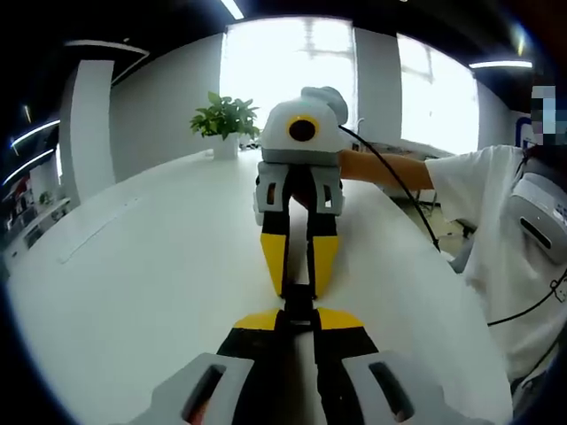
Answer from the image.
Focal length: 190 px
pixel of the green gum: not in frame
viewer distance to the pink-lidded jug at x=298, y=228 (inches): no pink-lidded jug in view
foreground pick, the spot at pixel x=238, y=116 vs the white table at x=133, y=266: white table at x=133, y=266
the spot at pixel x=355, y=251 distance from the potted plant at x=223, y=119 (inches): 35.1
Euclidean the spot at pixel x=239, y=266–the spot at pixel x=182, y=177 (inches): 19.9
